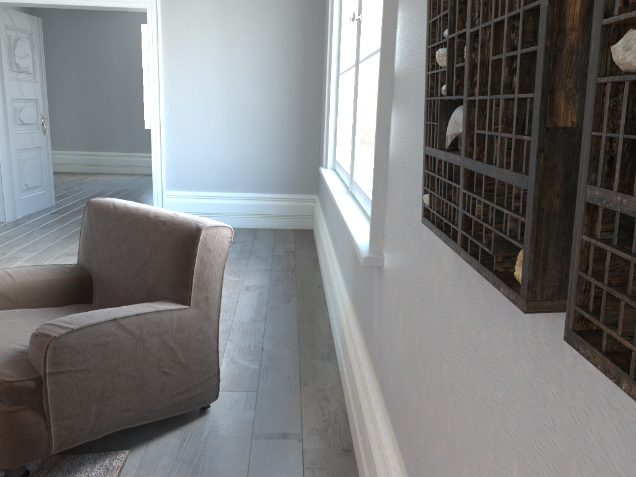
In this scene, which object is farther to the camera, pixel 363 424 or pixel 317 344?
pixel 317 344

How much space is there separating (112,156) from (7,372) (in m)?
8.34

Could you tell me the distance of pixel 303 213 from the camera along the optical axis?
5.62 m

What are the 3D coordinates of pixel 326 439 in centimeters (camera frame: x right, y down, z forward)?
(3, 78, 209)

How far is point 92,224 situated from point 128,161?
7.43 metres

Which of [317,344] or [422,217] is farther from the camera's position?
[317,344]

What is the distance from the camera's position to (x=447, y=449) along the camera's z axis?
3.37ft

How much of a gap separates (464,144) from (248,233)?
4.70 meters

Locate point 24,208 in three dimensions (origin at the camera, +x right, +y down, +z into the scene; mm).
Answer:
(-3107, -275, 5831)

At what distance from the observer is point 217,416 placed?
222 centimetres

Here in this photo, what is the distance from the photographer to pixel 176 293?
2051mm

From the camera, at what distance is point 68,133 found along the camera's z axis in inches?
364

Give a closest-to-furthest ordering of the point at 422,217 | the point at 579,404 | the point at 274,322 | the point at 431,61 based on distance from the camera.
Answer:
the point at 579,404 → the point at 431,61 → the point at 422,217 → the point at 274,322

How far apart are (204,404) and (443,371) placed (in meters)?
1.38

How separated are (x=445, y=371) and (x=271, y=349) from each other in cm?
189

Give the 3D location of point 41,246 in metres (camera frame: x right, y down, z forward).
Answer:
(-2.33, 0.10, 4.64)

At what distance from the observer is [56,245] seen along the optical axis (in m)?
4.70

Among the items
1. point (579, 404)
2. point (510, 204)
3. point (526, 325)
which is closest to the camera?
point (579, 404)

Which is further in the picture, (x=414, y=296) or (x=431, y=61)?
(x=414, y=296)

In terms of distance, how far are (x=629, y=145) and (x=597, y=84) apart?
0.06m

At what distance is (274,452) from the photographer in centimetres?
201

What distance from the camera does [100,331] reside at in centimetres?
175

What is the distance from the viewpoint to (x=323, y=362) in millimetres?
2727
